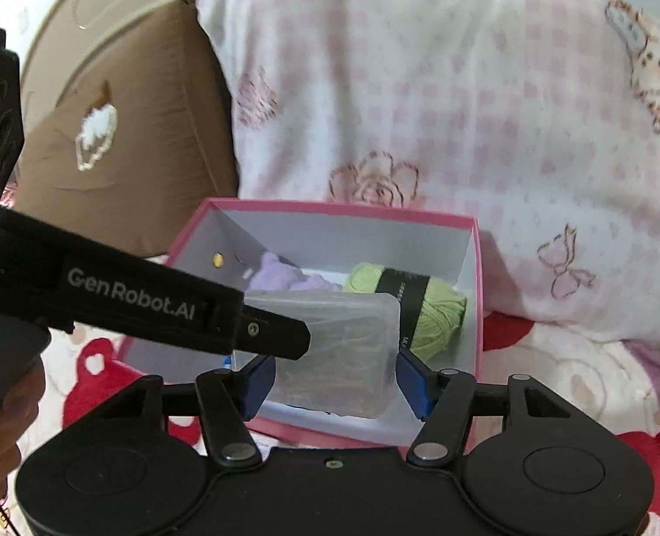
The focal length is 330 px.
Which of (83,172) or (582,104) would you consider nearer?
(582,104)

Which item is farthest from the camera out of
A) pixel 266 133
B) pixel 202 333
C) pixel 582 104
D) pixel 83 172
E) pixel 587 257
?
pixel 83 172

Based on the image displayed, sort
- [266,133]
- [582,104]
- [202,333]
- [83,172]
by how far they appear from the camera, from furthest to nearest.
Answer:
[83,172]
[266,133]
[582,104]
[202,333]

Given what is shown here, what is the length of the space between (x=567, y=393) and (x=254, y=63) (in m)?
0.475

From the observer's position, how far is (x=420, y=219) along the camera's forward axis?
0.291 metres

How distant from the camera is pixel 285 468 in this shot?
50 mm

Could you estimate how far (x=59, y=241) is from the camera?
0.195ft

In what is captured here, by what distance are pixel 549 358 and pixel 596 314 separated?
72mm

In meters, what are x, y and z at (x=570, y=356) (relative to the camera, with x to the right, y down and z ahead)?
(0.261, 0.093, 0.273)

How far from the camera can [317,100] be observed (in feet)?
0.970

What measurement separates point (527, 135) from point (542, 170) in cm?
3.6

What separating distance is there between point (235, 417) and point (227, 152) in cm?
40.6

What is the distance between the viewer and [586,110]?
7.77 inches

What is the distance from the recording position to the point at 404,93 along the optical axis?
0.267 m

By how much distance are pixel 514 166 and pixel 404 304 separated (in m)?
0.168

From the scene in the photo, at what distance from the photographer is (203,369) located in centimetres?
33.2

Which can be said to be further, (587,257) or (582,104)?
(587,257)

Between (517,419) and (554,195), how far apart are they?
27.8 centimetres

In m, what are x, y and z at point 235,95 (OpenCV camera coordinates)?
(-0.111, -0.204, 0.334)

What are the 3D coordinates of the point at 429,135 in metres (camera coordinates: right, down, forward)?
(0.093, -0.127, 0.280)

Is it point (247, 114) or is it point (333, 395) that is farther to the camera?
point (247, 114)

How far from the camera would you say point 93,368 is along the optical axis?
34.1 cm

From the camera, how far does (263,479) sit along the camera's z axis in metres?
0.047
